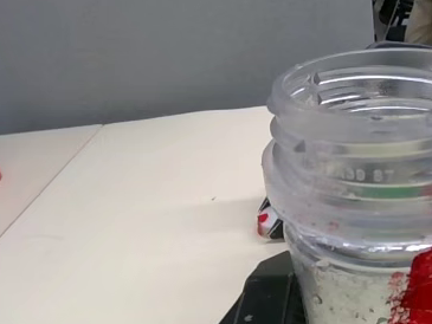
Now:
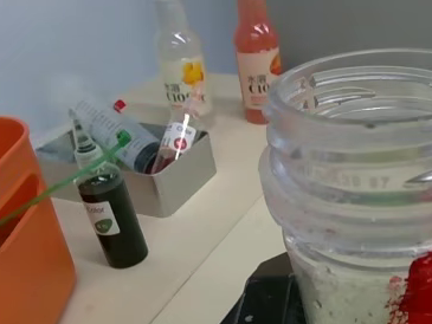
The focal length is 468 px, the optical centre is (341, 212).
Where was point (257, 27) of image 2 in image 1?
out of view
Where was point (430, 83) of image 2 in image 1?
moved
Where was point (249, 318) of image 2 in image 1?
on the gripper
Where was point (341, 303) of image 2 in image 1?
moved
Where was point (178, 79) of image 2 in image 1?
out of view
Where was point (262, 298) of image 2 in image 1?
on the gripper
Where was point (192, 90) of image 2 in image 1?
out of view
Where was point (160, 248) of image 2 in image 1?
out of view
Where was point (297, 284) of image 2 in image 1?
on the gripper
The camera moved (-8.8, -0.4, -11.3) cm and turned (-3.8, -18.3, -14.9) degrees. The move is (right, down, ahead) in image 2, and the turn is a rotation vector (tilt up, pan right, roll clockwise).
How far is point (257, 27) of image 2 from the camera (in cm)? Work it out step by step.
Same point in image 1: out of view, so can't triangulate
Estimated depth ≈ 62.7 cm
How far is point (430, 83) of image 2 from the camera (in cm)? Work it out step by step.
Same point in image 1: it moved, so can't triangulate
Estimated depth ≈ 7.6 cm
